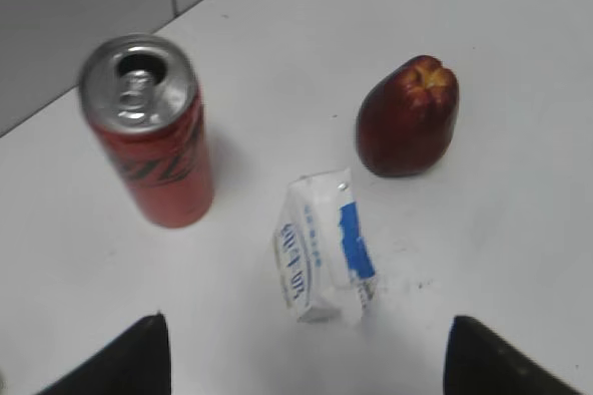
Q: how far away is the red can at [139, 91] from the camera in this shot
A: The depth is 21.3 cm.
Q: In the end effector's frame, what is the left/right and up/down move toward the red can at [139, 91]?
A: It's 7.2 cm to the left and 5.1 cm up.
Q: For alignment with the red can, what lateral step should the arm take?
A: Just about 7.2 cm to the left.
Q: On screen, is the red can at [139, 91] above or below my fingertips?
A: In the 2D image, the red can at [139, 91] is above the fingertips.
